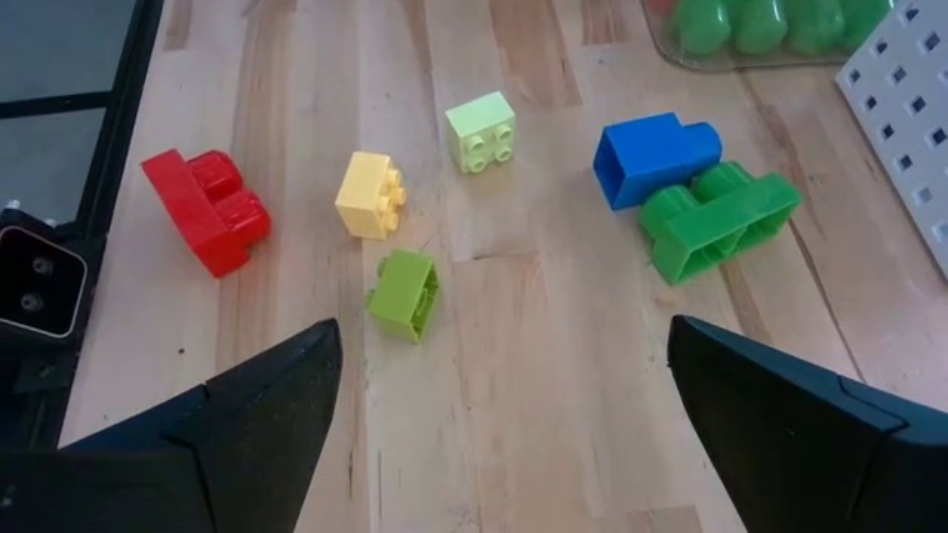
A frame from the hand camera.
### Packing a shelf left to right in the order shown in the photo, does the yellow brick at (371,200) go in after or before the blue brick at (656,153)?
before

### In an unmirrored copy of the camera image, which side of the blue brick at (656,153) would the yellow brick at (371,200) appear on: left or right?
left

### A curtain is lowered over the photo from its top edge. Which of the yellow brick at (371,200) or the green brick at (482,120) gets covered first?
the green brick

